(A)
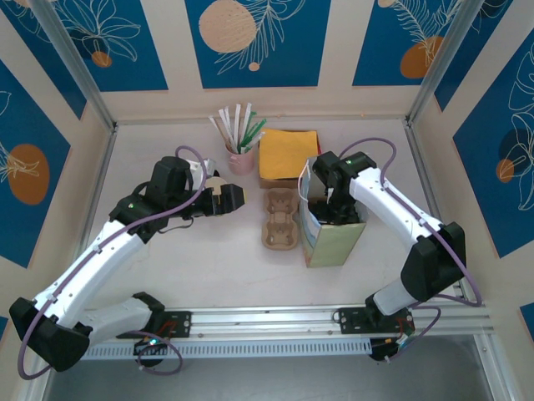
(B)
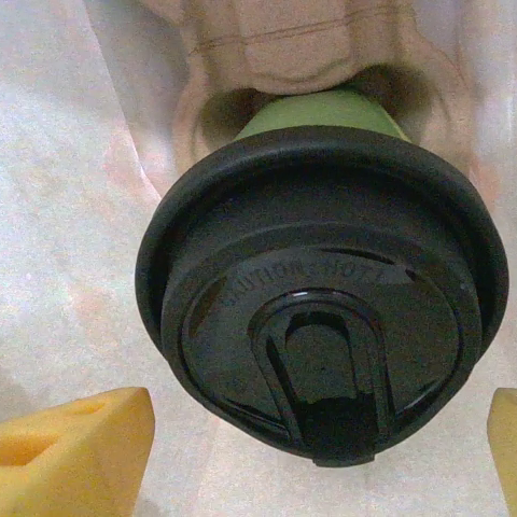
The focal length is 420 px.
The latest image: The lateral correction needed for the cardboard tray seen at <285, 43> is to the left.
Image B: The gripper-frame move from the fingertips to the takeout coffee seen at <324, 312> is 0 millimetres to the right, 23 millimetres up and 4 millimetres forward.
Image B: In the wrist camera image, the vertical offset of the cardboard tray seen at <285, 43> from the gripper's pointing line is 73 millimetres up.
